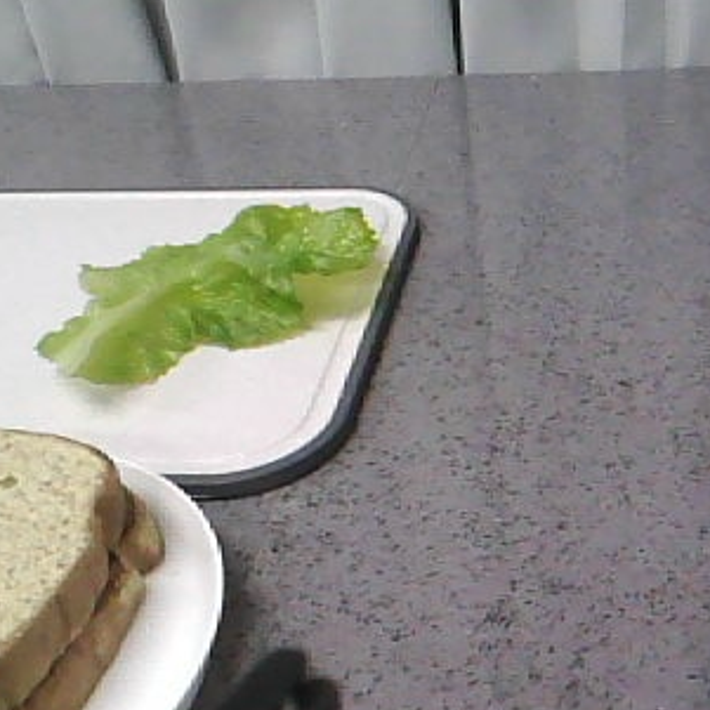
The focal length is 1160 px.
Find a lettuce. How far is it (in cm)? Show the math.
Pixel: (225, 291)
Edge pixels: (42, 354), (373, 234)
Size in pixels = √((373 − 42)² + (354 − 234)²) = 352 px
Actual size ≈ 14.8 cm
Depth = focal length × actual size / size in pixels = 1160 × 14.8 / 352 = 48.8 cm
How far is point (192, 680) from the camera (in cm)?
31.9
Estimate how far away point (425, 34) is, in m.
0.748
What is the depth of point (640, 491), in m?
0.404
